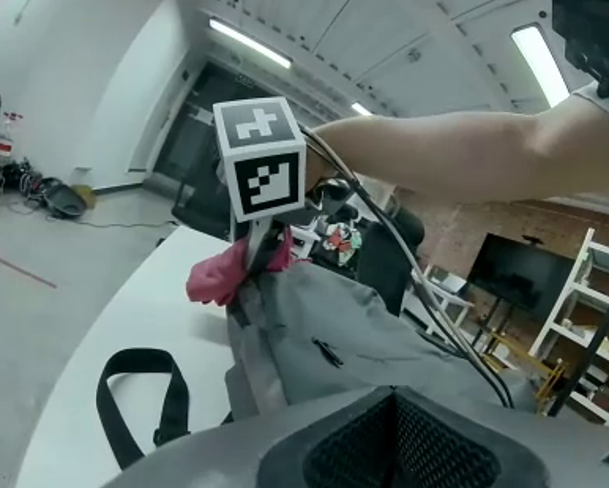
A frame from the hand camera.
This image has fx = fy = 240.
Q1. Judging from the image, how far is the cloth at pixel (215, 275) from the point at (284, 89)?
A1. About 496.2 cm

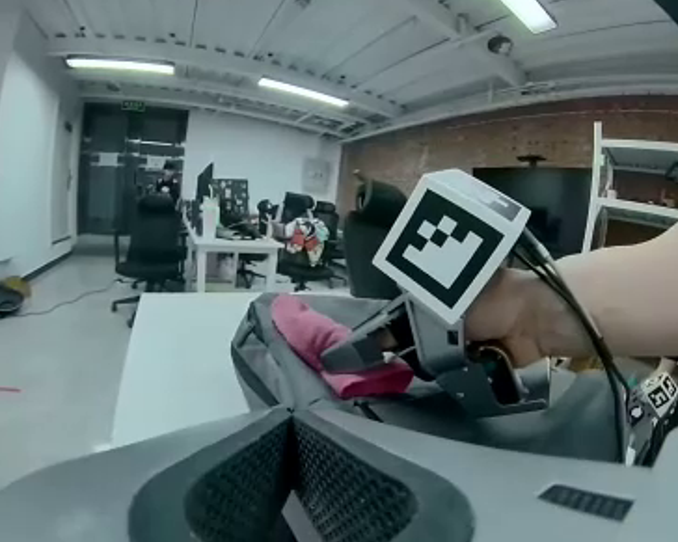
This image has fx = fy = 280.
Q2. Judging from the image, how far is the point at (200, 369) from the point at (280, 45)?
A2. About 358.9 cm

